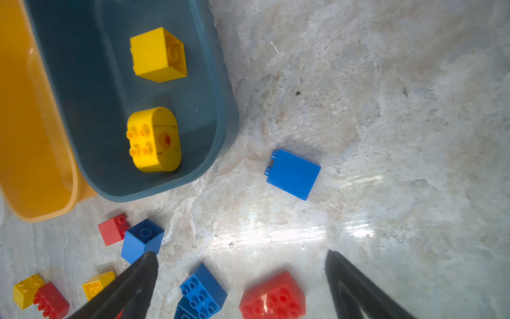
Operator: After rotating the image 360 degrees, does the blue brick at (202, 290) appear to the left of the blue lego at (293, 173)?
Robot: Yes.
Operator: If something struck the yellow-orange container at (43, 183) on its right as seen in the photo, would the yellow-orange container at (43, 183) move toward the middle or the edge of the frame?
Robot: The edge.
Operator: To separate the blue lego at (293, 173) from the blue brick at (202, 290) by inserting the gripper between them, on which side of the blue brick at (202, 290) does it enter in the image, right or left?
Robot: Right.
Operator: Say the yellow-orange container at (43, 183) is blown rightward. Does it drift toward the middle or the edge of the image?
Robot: The middle.
